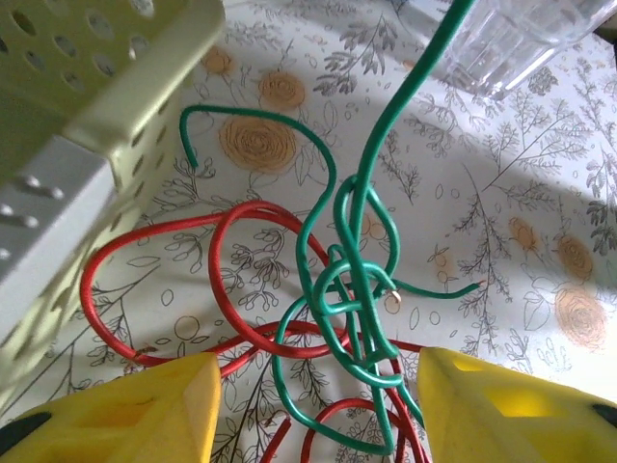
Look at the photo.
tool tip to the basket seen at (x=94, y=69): 130 mm
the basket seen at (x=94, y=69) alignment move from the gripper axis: left: 81 mm, up: 66 mm
